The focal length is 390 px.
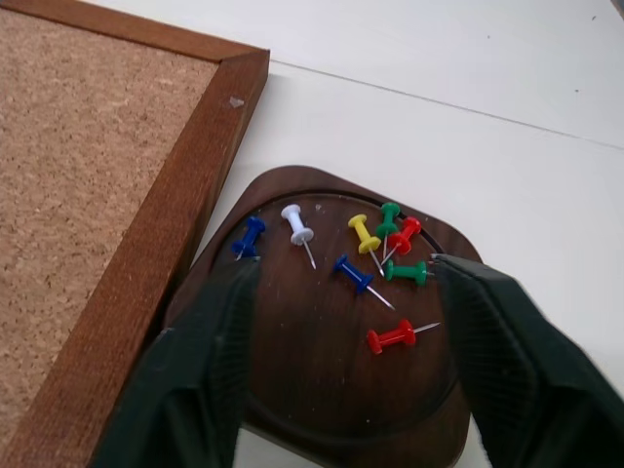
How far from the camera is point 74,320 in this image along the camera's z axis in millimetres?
104

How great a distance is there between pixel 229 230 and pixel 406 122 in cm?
11.4

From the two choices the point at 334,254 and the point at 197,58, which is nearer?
the point at 334,254

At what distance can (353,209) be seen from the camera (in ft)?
0.489

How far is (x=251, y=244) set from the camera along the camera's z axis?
127mm

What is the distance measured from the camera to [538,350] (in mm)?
62

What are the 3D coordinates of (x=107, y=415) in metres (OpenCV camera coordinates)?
(-0.047, 0.043, 0.090)

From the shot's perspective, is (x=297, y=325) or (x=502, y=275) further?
(x=297, y=325)

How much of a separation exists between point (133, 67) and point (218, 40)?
4.2cm

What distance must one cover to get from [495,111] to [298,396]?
18.9cm

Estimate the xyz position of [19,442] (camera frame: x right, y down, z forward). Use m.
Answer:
(-0.065, 0.047, 0.086)

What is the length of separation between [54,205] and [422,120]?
16.7 centimetres

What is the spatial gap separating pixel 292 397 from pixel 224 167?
0.085 meters

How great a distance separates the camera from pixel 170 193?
0.128 meters

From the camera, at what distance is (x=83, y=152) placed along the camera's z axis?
0.439ft

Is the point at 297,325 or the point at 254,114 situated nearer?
the point at 297,325

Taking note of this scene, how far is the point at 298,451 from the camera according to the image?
104 millimetres

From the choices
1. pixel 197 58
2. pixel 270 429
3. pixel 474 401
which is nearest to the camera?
pixel 474 401

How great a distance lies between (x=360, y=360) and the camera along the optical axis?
117 mm

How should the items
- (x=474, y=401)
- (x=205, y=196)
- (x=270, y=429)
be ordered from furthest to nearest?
(x=205, y=196) > (x=270, y=429) > (x=474, y=401)

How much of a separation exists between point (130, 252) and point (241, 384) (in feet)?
0.184

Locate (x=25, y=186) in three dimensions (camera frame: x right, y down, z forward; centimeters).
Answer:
(-9.1, -1.5, 12.3)

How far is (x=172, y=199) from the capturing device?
0.127m
